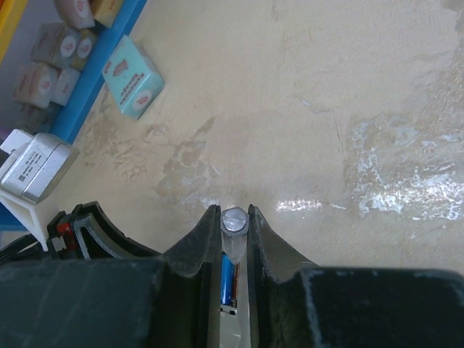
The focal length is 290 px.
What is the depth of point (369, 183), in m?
0.218
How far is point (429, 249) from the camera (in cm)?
18.9
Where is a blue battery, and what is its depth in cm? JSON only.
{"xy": [229, 288], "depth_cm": 24.5}
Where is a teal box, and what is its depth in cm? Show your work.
Pixel: (134, 81)
Endpoints: (112, 95), (150, 59)
Size in pixels = sqrt((150 - 112)**2 + (95 - 59)**2) = 52 px
Real size ~ 7.3 cm
Distance from the camera = focal length * real size / size in pixels = 290 * 7.3 / 52 = 40.7 cm
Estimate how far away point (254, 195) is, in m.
0.273
